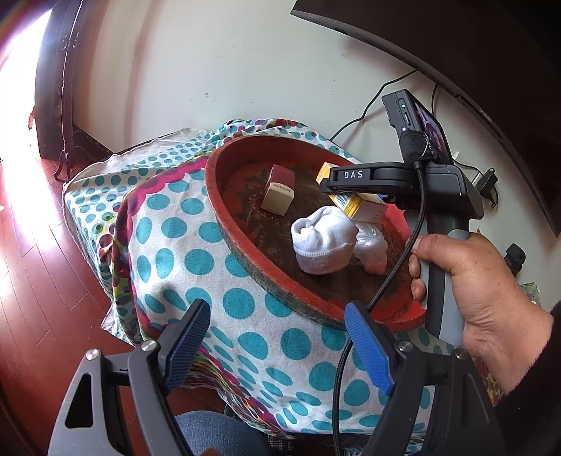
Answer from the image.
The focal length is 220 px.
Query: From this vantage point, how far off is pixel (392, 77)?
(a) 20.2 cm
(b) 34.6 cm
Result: (b) 34.6 cm
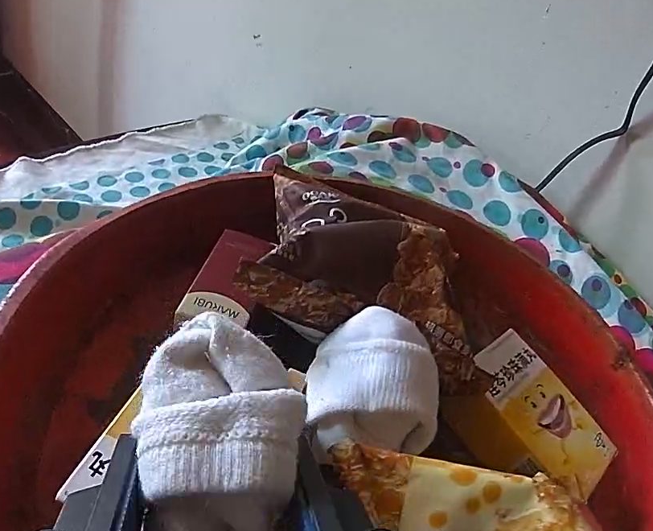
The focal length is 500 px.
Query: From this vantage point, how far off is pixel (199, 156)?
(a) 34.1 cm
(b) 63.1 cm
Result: (b) 63.1 cm
